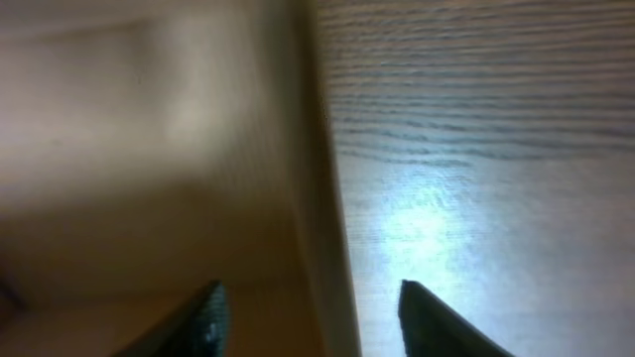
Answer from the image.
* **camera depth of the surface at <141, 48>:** 120 millimetres
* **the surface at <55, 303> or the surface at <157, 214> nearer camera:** The surface at <157, 214>
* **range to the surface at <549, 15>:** 113 millimetres
